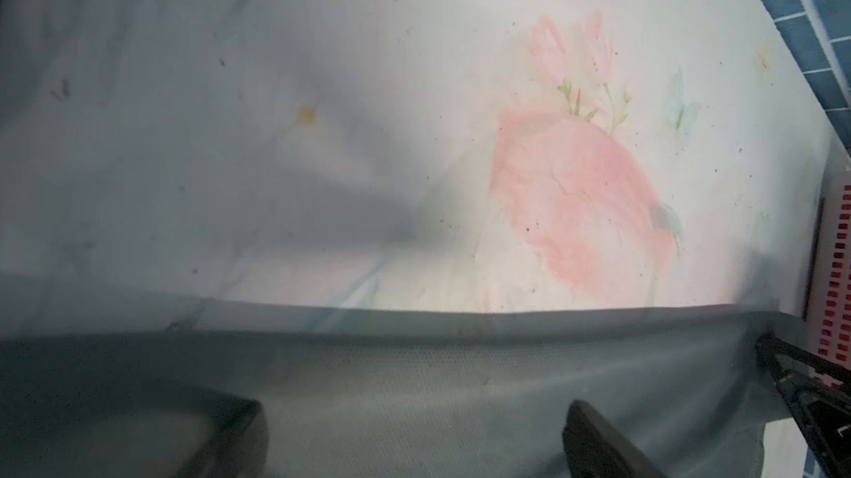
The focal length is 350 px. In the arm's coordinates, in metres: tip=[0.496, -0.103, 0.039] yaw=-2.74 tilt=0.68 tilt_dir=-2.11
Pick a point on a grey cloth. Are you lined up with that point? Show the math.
Grey cloth: pixel (413, 389)
Going straight down, the gripper lands at: (362, 370)
Offset right in the picture ≈ 0.021 m
Offset up in the picture ≈ -0.013 m
Picture right, in the arm's axes = (cos(yaw), sin(yaw)) = (cos(-2.74), sin(-2.74)) = (-0.920, -0.391)
Picture up, in the arm's axes = (-sin(yaw), cos(yaw)) = (0.391, -0.920)
Move = offset right × picture right + offset up × picture up = 0.021 × (-0.920, -0.391) + (-0.013) × (0.391, -0.920) = (-0.024, 0.004) m
New position = tip + move = (0.496, -0.103) + (-0.024, 0.004) = (0.472, -0.099) m
Distance to move = √((-0.024)² + 0.004²) = 0.024 m
Lined up (within 0.02 m)? 0.024 ≥ 0.02, so no
